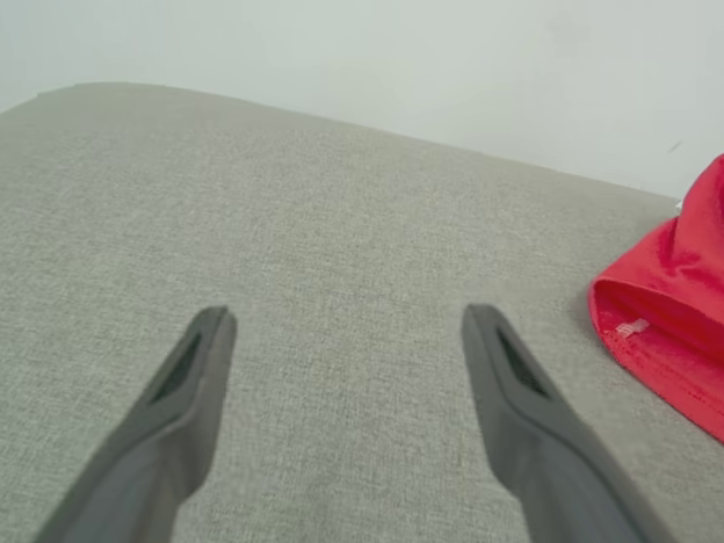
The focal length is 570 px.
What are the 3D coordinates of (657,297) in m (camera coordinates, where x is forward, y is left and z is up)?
(0.282, -0.143, -0.013)

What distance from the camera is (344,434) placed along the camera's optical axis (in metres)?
0.217

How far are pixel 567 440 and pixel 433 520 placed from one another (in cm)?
14.0

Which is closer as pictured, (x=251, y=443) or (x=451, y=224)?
(x=251, y=443)

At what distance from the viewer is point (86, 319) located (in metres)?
0.237

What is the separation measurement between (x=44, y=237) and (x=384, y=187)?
20.3 centimetres

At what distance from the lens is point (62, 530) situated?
60 millimetres

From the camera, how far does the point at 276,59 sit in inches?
25.58

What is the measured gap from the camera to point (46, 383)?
0.692ft

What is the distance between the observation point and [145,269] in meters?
0.267

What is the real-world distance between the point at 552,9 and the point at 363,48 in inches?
7.89

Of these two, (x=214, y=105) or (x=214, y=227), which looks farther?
(x=214, y=105)

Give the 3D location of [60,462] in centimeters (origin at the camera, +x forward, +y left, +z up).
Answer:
(19.0, 10.4, -6.6)

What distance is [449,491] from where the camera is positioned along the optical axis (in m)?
0.208

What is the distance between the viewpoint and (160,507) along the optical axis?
7.1 centimetres

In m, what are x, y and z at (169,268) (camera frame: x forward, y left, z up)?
(0.270, 0.092, 0.002)

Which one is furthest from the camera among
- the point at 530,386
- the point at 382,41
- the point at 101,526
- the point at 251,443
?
the point at 382,41

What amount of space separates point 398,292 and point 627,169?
0.515 metres

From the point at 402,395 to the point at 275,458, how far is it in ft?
0.195

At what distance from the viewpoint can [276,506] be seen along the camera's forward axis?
0.633 ft

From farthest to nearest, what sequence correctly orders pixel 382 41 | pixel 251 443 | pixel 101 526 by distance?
1. pixel 382 41
2. pixel 251 443
3. pixel 101 526

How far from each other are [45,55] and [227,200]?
1.678ft

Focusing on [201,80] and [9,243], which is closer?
[9,243]
